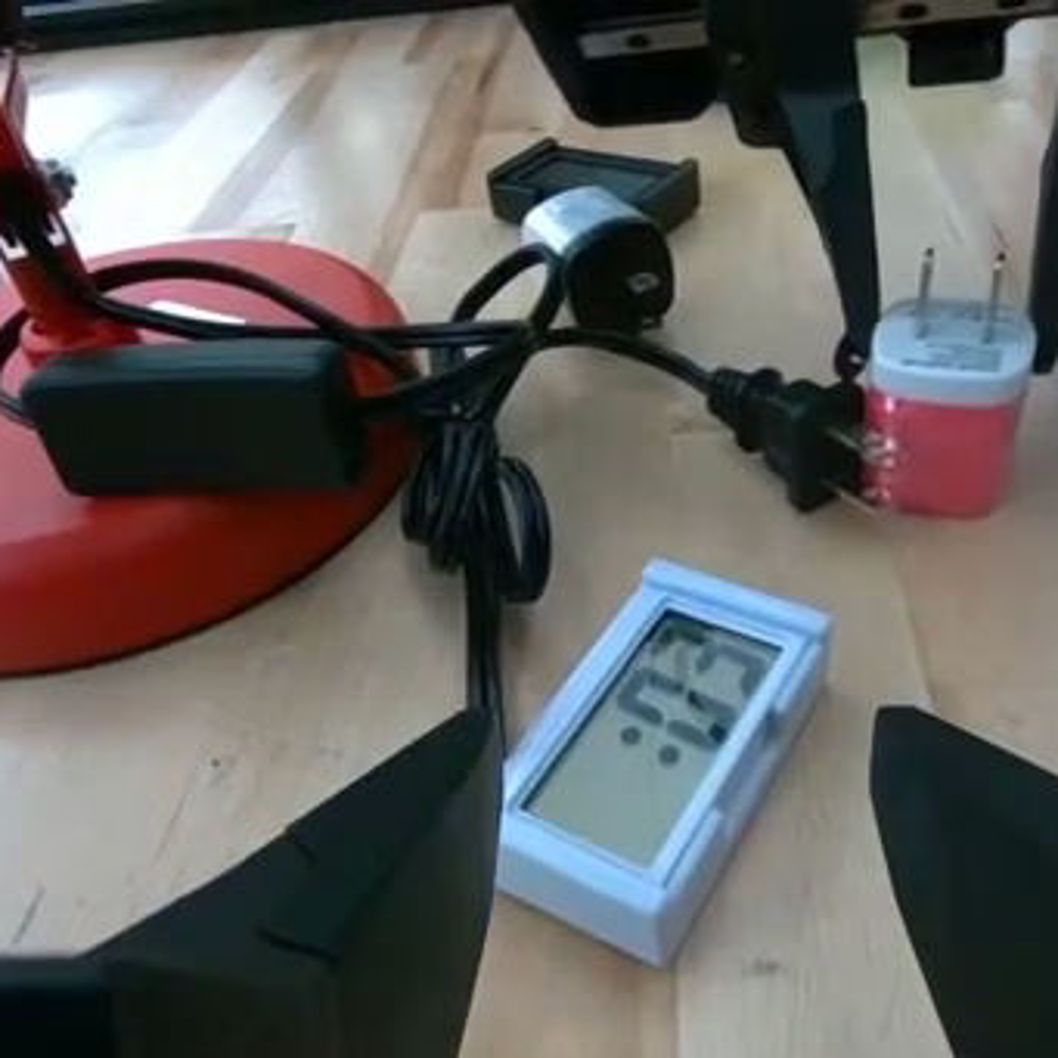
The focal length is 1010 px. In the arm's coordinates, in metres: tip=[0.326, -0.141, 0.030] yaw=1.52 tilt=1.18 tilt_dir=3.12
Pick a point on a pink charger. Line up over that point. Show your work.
Pink charger: at (954, 342)
Where the gripper would land: (697, 934)
Error right in the picture ≈ 0.056 m
Error up in the picture ≈ 0.103 m
Picture right, in the arm's axes = (cos(yaw), sin(yaw)) = (cos(1.52), sin(1.52)) = (0.051, 0.999)
Picture up, in the arm's axes = (-sin(yaw), cos(yaw)) = (-0.999, 0.051)
Move = error right × picture right + error up × picture up = 0.056 × (0.051, 0.999) + 0.103 × (-0.999, 0.051) = (-0.100, 0.061) m
Goal = tip + move = (0.326, -0.141) + (-0.100, 0.061) = (0.226, -0.080) m
Distance to move = √((-0.100)² + 0.061²) = 0.117 m
Lined up before moving (within 0.02 m)? 0.117 ≥ 0.02, so no
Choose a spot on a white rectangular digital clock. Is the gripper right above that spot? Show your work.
White rectangular digital clock: at (643, 764)
Where the gripper would land: (697, 934)
Error right in the picture ≈ -0.006 m
Error up in the picture ≈ 0.024 m
Picture right, in the arm's axes = (cos(yaw), sin(yaw)) = (cos(1.52), sin(1.52)) = (0.051, 0.999)
Picture up, in the arm's axes = (-sin(yaw), cos(yaw)) = (-0.999, 0.051)
Move = error right × picture right + error up × picture up = -0.006 × (0.051, 0.999) + 0.024 × (-0.999, 0.051) = (-0.024, -0.005) m
Goal = tip + move = (0.326, -0.141) + (-0.024, -0.005) = (0.302, -0.146) m
Distance to move = √((-0.024)² + (-0.005)²) = 0.025 m
Lined up (within 0.02 m)? 0.025 ≥ 0.02, so no
